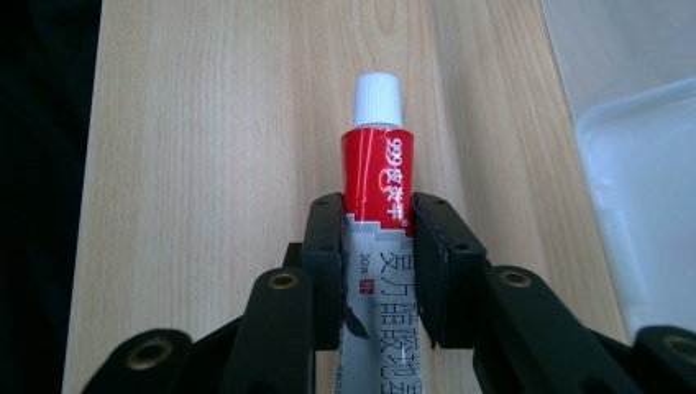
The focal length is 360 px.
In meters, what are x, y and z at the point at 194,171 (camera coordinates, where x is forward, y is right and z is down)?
(0.141, -0.060, -0.010)

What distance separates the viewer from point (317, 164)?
0.143m

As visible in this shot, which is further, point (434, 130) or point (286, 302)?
point (434, 130)

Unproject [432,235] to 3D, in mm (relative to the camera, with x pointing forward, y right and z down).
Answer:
(81, 19, 9)

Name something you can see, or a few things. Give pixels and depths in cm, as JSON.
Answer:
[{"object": "white cap", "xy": [378, 100], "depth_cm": 10.2}, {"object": "red-and-white ointment tube", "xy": [378, 176], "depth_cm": 9.3}]

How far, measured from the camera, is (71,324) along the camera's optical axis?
0.412 ft

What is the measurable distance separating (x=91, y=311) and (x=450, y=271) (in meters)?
0.128

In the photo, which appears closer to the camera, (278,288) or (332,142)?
(278,288)

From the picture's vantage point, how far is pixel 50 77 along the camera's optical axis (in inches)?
6.20

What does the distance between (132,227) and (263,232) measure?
5.0 cm

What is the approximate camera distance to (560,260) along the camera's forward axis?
13.6cm

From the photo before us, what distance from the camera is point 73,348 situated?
12.4cm

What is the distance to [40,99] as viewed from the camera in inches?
6.05

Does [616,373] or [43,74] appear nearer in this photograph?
[616,373]

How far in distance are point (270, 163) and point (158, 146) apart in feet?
0.150

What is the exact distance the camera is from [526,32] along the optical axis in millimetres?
161

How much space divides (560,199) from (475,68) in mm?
66

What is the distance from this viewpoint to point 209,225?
0.445ft
